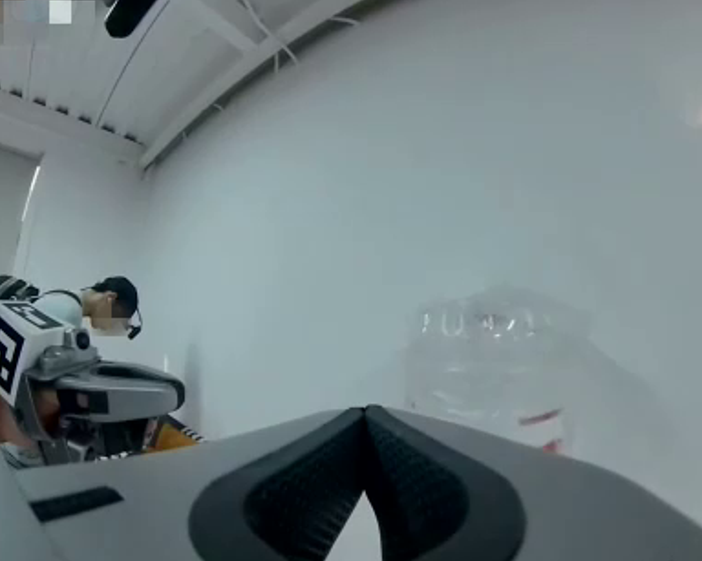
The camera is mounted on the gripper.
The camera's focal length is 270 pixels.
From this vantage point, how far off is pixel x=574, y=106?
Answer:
54.1 centimeters.
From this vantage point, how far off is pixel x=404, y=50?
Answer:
86.6 centimeters.
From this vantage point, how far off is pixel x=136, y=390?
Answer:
18.6 centimeters.
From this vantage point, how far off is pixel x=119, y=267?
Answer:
218.0 centimeters.
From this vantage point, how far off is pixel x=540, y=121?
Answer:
59.5 centimeters.
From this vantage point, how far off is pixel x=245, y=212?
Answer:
124.7 centimeters.
